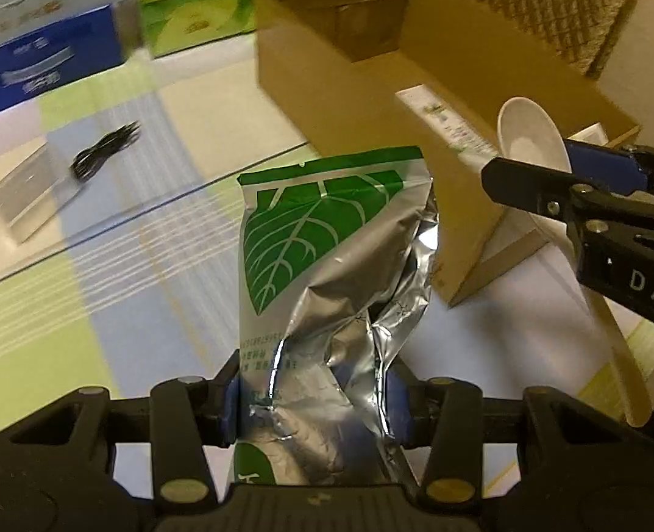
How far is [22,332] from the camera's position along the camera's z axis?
1.024 ft

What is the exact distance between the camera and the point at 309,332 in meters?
0.12

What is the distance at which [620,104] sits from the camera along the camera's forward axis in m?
0.73

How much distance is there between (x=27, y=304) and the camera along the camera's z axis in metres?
0.33

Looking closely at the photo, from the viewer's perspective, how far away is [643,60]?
25.26 inches

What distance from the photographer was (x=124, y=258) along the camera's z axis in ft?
1.19

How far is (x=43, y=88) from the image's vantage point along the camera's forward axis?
1.537 ft

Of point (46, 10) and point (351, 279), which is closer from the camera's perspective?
point (351, 279)

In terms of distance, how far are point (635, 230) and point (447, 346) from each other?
24.8 centimetres

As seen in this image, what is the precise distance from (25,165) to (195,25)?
0.31 metres

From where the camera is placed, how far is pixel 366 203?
0.14m

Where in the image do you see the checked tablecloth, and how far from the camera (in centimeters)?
(17, 301), 32.6 centimeters

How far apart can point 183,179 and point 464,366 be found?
0.30 metres

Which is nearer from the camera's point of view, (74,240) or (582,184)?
(582,184)

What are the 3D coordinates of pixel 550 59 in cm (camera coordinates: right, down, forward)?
(22.3, -20.3, 37.7)

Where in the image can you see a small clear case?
(30, 191)

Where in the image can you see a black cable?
[106, 151]

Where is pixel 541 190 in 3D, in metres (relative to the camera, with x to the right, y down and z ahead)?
(0.078, -0.027, 0.150)

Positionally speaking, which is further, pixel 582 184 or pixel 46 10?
pixel 46 10

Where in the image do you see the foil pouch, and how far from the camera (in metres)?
[334, 252], 0.132 metres

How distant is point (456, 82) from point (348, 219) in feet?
1.49
